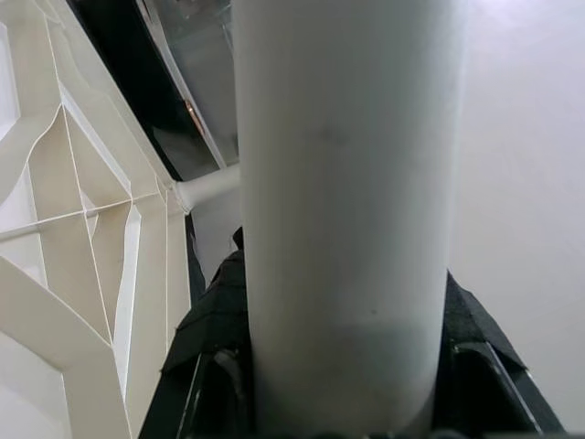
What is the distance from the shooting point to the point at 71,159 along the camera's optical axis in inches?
10.16

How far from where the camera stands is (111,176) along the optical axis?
0.310 metres

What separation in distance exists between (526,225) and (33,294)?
0.619 m

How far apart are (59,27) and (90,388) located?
1.013ft

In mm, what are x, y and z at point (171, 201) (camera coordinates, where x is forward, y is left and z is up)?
(460, 151, 21)

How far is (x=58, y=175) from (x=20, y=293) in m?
0.113

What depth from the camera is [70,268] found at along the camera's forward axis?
0.714 feet

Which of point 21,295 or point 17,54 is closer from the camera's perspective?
point 21,295

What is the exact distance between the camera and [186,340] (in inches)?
2.54

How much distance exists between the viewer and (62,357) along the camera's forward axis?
7.22 inches

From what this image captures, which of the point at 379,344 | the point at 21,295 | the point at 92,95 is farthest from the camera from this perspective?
the point at 92,95

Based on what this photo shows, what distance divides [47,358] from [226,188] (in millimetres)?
388

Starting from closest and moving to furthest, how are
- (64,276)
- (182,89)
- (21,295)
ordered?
(21,295)
(64,276)
(182,89)

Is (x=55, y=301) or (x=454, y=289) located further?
(x=55, y=301)

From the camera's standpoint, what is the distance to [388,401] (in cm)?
5.7

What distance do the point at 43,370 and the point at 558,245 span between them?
632mm

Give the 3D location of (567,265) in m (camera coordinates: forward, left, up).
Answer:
(0.533, -0.395, -0.067)

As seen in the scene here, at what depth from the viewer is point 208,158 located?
589 mm

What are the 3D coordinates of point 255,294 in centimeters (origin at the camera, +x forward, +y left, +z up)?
(6.0, 0.6, -1.2)

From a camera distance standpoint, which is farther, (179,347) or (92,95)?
(92,95)

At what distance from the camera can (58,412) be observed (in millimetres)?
177

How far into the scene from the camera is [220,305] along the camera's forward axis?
70mm

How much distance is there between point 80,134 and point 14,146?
0.218 feet
